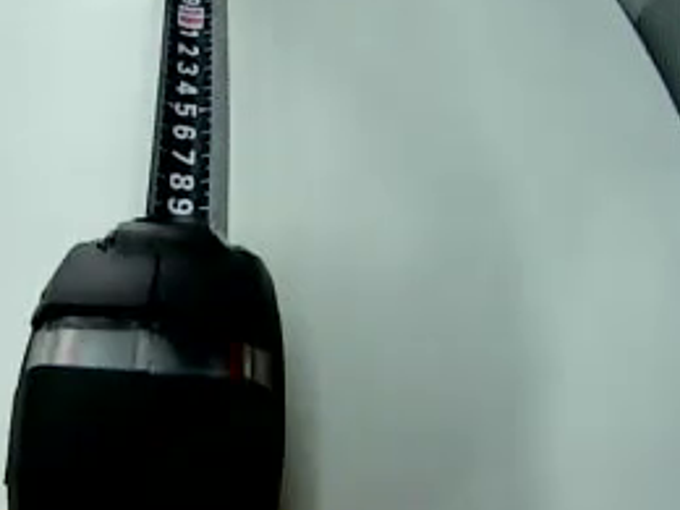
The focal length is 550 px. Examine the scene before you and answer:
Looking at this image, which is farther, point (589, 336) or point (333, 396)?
point (589, 336)

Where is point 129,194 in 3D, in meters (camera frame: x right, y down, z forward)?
(-0.070, -0.021, 0.175)

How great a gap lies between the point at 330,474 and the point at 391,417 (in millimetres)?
26

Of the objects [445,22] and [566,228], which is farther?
[445,22]

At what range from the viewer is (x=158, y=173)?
174 mm

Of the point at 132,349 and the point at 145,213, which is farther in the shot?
the point at 145,213

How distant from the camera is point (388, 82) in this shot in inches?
8.81

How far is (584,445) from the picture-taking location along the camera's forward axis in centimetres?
17.8

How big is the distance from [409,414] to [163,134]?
0.124 metres

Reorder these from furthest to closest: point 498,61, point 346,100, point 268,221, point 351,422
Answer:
point 498,61
point 346,100
point 268,221
point 351,422

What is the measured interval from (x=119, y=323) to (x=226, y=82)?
152 millimetres

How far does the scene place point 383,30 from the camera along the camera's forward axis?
0.239 metres

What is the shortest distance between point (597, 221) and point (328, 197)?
12.1 cm

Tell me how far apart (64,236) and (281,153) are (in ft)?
0.268

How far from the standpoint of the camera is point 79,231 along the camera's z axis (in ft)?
0.541

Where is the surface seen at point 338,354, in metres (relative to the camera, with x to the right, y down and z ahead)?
(0.000, 0.030, 0.169)

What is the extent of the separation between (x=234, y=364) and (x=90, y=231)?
11.6 cm

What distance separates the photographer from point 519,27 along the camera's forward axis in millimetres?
267

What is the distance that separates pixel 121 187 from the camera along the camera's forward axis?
0.575 feet

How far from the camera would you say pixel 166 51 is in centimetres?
19.9

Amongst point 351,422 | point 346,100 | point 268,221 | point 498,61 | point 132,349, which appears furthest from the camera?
point 498,61

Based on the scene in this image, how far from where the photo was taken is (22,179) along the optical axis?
0.551ft

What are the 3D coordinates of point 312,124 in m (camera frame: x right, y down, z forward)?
(-0.009, -0.049, 0.205)
